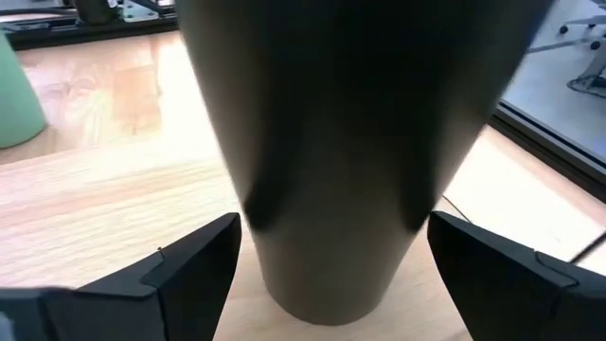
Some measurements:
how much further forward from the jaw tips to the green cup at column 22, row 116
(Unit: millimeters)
175 millimeters.
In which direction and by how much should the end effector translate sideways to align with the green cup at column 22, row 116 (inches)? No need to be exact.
Left 10 inches.
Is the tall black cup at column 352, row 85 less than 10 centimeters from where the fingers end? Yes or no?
Yes.
